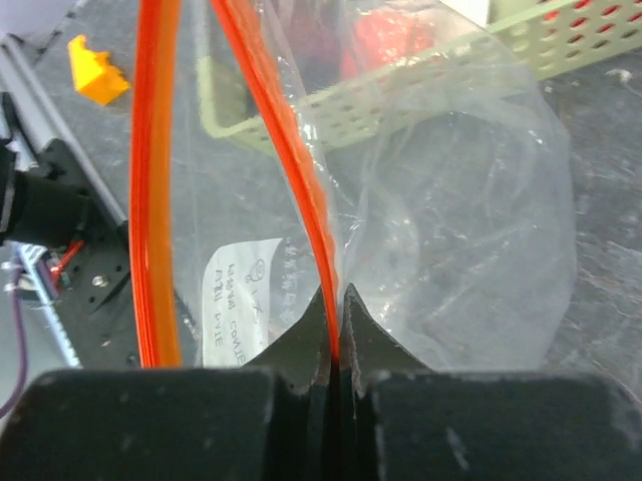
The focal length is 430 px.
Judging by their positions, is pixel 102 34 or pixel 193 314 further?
pixel 102 34

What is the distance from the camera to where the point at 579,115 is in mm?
260

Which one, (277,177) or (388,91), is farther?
(277,177)

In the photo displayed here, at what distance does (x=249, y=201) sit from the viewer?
0.36 m

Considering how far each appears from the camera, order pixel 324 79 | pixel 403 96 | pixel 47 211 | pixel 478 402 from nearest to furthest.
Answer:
pixel 478 402
pixel 403 96
pixel 324 79
pixel 47 211

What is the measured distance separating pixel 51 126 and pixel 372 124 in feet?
1.27

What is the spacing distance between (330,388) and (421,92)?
0.26m

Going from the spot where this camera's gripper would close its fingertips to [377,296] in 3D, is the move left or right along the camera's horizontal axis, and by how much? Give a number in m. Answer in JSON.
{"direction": "right", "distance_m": 0.033}

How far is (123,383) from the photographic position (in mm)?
34

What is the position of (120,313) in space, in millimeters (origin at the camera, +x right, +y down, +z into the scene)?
(-176, 64, 389)

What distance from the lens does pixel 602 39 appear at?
0.768 ft

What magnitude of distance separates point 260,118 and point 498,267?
0.565 feet

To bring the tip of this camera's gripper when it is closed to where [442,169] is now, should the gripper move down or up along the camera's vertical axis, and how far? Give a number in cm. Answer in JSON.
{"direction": "up", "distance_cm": 6.5}

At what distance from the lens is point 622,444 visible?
0.096 ft

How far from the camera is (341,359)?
84mm

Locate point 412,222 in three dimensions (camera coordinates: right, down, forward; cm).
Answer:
(6.2, -1.2, 29.0)

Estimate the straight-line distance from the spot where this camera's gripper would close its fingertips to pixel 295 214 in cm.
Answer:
19.2

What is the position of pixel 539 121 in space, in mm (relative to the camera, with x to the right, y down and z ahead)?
(138, -75, 267)

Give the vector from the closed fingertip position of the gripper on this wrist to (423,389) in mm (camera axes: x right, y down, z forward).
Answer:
(2, -6, -117)

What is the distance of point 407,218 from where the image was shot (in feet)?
0.96

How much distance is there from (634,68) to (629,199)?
0.08 metres

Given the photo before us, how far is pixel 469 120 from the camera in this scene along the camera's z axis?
283 millimetres

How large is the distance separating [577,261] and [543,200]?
0.04m

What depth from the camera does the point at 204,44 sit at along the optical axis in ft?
0.97

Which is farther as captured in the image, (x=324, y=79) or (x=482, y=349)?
(x=324, y=79)

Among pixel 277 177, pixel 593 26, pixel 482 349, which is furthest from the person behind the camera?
pixel 277 177

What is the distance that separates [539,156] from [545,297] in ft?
0.29
